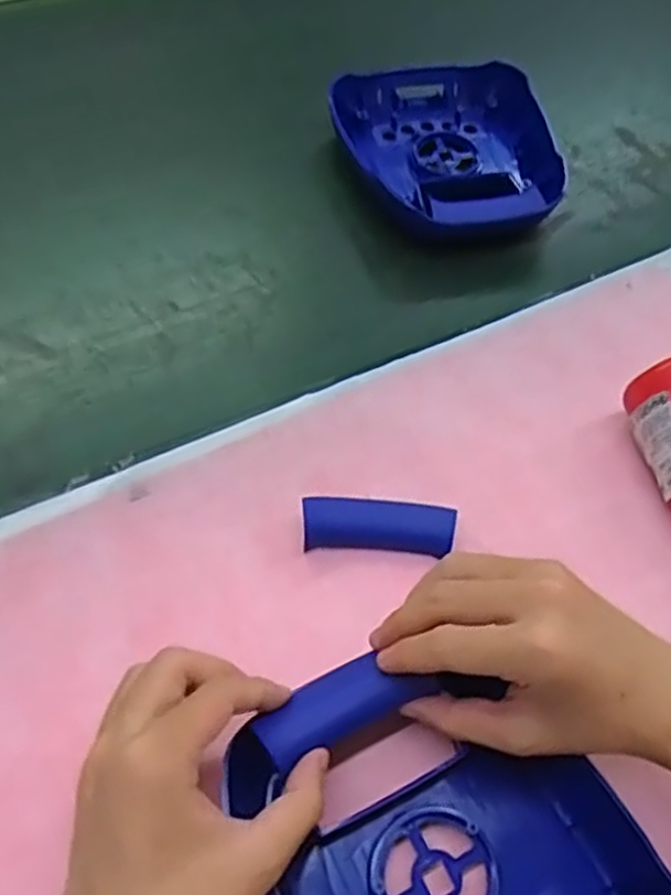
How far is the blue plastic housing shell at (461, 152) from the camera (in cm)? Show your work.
Opposite edges: (347, 153), (561, 155)
True span ≈ 17.0 cm
Span in the image = √((561 − 347)² + (155 − 153)²) = 214 px
Focal length ≈ 770 px
Depth = focal length × true span / span in the image = 770 × 17.0 / 214 = 61.2 cm
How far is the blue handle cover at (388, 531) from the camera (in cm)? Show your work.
Opposite edges: (302, 520), (456, 529)
True span ≈ 8.5 cm
Span in the image = √((456 − 302)² + (529 − 520)²) = 154 px
Depth = focal length × true span / span in the image = 770 × 8.5 / 154 = 42.5 cm
